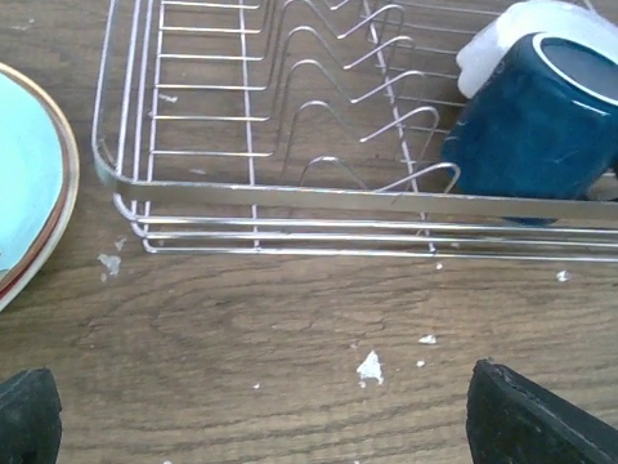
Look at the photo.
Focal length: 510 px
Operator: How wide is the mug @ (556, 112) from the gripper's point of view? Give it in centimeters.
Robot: 8.3 cm
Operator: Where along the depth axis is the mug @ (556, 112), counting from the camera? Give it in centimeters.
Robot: 26.3 cm
